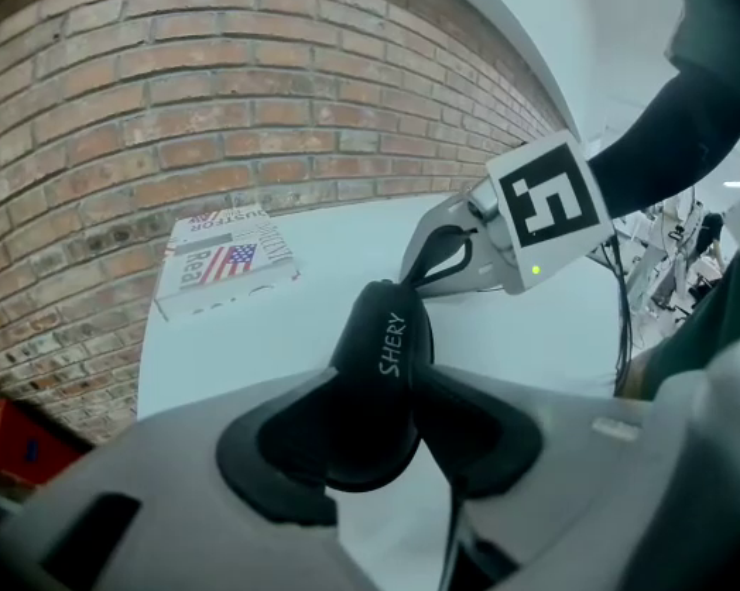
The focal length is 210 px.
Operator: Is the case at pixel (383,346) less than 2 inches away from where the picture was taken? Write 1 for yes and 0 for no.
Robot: 0
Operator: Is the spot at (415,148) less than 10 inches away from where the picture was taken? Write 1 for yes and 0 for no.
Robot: 0
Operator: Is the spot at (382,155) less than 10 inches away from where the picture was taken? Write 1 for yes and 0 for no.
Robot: 0
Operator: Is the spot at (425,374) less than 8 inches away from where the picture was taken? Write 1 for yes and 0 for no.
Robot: 1
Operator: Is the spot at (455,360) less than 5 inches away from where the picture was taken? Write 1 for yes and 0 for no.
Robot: 0
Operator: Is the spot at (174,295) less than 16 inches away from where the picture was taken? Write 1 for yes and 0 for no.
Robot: 1
